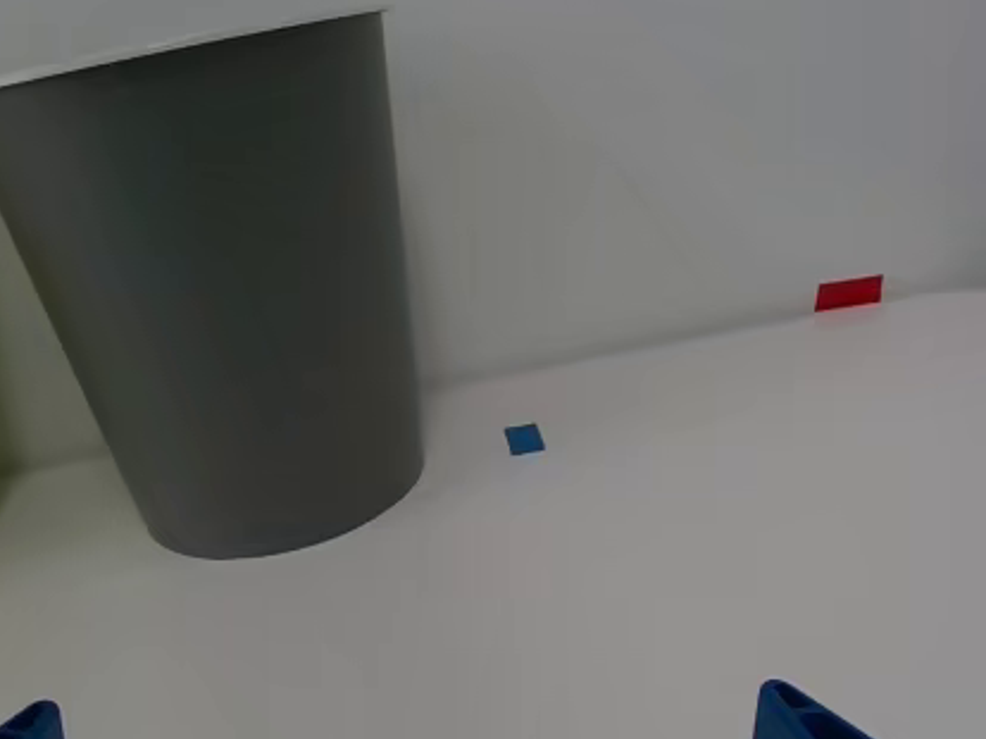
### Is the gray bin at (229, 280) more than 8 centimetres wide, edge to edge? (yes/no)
yes

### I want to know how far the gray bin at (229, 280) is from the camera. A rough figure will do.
39 centimetres

